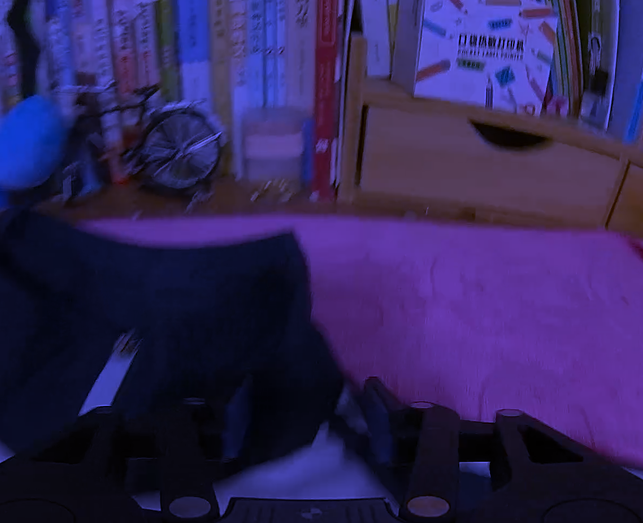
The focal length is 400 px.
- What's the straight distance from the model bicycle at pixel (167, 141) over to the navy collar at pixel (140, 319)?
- It's about 19.0 centimeters.
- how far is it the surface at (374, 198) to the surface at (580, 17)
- I get 27.3 centimeters.
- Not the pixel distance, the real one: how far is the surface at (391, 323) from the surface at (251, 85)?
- I get 21.4 centimeters.
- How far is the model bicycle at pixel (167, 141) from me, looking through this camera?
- Somewhere near 30.1 centimeters.
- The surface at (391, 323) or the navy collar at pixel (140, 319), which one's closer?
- It looks like the navy collar at pixel (140, 319) is nearer.
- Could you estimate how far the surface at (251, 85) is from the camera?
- The depth is 29.6 centimeters.
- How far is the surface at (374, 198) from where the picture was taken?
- 30.3 centimeters.
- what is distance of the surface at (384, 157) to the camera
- I'd say 28.5 centimeters.
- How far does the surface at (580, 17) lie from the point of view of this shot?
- About 26.7 centimeters.
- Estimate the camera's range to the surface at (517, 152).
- 27.6 centimeters, roughly.
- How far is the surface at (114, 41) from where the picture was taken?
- It's roughly 26.1 centimeters from the lens.
